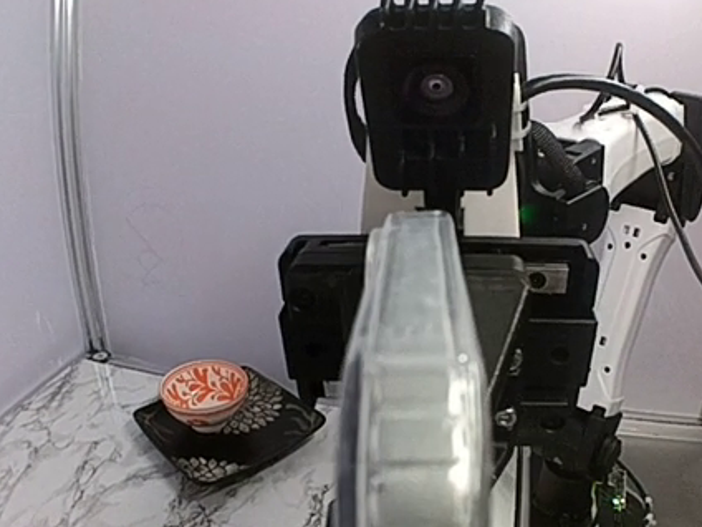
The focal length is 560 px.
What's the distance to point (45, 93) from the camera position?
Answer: 77.0 centimetres.
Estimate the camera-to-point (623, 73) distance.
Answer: 58.3 centimetres.
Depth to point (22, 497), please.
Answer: 54.6 centimetres.
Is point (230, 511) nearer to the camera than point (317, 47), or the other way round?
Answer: Point (230, 511).
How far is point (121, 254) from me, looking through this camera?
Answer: 87.5 centimetres.
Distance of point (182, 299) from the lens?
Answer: 86.5 centimetres.
